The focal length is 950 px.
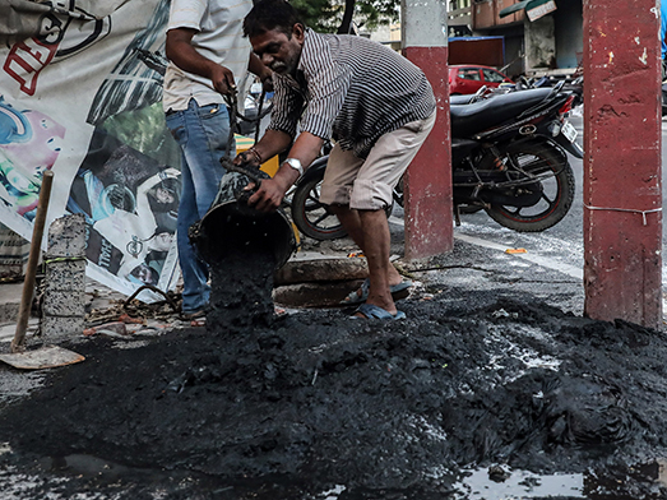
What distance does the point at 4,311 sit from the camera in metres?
5.24

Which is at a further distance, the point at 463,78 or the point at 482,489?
the point at 463,78

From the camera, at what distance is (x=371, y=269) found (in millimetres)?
4742

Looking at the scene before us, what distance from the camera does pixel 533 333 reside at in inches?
164

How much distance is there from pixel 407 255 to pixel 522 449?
3.55 meters

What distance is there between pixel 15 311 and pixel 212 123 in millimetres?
1577

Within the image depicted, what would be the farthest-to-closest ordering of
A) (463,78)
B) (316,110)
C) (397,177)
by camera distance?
(463,78) → (397,177) → (316,110)

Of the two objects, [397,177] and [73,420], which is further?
[397,177]

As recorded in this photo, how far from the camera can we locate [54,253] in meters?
4.93

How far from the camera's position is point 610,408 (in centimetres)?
317

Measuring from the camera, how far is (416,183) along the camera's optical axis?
6.54m

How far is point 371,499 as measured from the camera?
2.71 m

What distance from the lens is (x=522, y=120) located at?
7.26 metres

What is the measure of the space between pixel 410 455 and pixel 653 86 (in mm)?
2134

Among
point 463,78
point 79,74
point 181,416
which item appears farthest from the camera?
point 463,78

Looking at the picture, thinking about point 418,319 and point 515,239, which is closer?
point 418,319

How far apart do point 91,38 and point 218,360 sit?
2847mm

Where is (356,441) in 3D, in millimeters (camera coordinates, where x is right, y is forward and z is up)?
(74, 3083, -622)

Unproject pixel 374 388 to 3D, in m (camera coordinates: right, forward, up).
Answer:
(0.15, 3.40, -0.49)

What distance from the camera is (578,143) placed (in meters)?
7.40

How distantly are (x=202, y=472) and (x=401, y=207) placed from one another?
639cm

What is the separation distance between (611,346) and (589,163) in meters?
0.85

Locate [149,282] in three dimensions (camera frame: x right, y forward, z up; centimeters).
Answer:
(-106, 548, -19)
